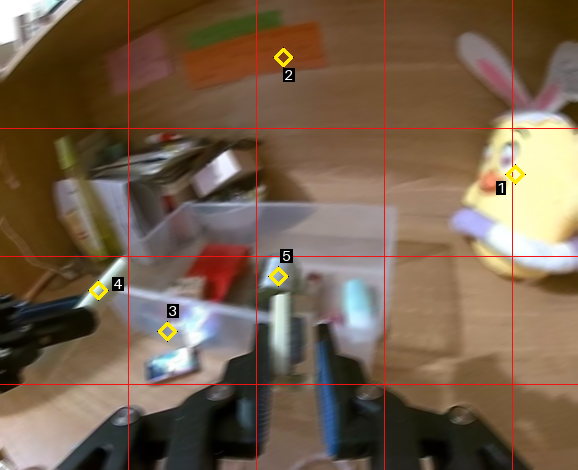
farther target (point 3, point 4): Point 3
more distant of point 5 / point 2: Point 2
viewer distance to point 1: 217 mm
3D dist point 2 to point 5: 282 mm
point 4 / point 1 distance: 345 mm
